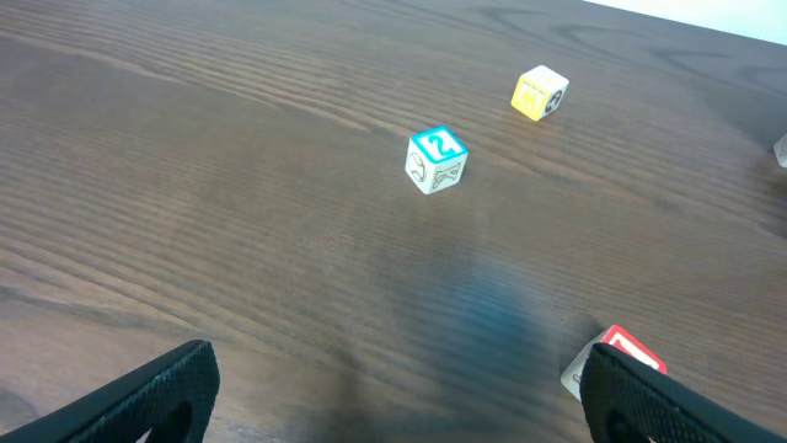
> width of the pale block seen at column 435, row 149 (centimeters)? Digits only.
4.4
